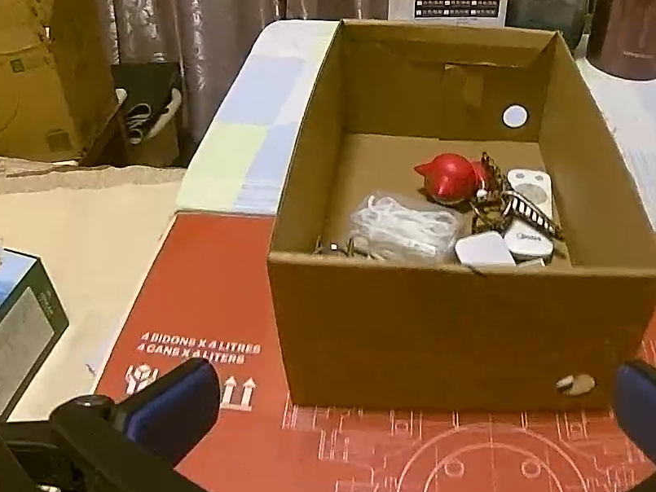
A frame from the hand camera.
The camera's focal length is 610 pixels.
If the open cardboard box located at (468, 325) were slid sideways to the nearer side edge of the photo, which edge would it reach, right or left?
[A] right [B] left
A
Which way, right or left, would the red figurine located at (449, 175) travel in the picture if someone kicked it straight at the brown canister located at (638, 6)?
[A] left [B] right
B
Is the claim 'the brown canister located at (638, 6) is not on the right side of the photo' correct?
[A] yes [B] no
B
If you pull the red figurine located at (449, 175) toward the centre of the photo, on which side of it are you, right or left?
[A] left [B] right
A
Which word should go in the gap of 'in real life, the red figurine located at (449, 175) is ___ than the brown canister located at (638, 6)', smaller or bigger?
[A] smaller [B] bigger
A
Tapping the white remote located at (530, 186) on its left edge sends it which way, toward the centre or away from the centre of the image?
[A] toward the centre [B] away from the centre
B
